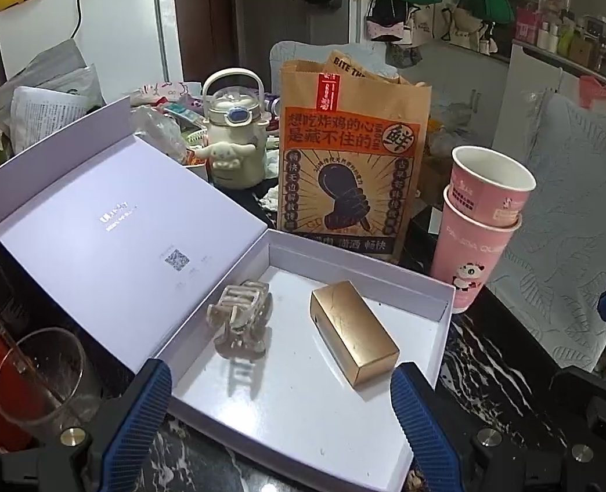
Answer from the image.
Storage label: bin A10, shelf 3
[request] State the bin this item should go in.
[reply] It should go in bin A10.
[request] how much further back is point <116, 13> compared to the hair clip near <242, 321>
I need it in cm.
[reply] 40.3
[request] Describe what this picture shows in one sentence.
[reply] An open pale lavender box holding a hair clip and a shiny gold case sits on a dark marbled table, with a printed paper bag, pink paper cups and assorted clutter behind it.
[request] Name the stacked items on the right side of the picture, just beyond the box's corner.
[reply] Pink paper cups
